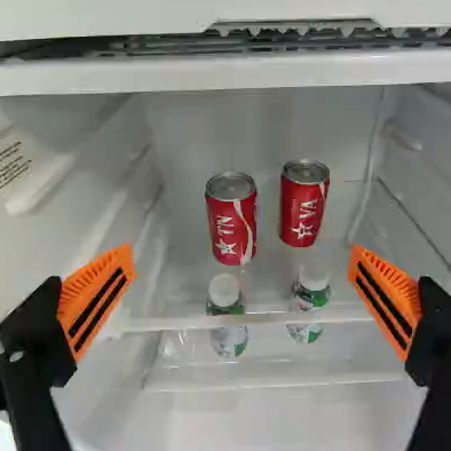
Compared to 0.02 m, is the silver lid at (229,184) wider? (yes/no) Yes.
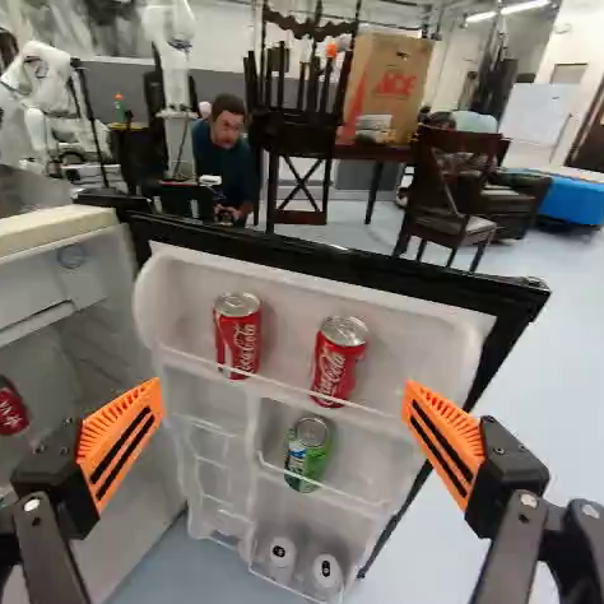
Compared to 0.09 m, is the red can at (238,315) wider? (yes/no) No.
